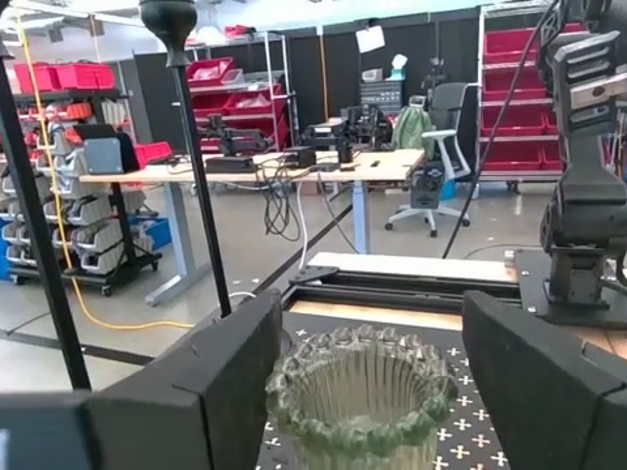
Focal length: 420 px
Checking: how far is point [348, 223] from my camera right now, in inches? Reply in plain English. Point [348, 223] has a depth from the camera of 135.7 inches.
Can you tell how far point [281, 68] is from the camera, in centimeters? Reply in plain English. Relative to the camera, point [281, 68] sits at a depth of 463.8 centimeters.
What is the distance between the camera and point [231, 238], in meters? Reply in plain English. The estimated depth of point [231, 238] from the camera is 3.540 meters.
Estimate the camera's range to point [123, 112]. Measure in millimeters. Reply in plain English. The distance from the camera to point [123, 112] is 2661 millimeters.
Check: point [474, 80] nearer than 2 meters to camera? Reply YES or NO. NO
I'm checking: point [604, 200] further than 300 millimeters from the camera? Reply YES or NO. YES
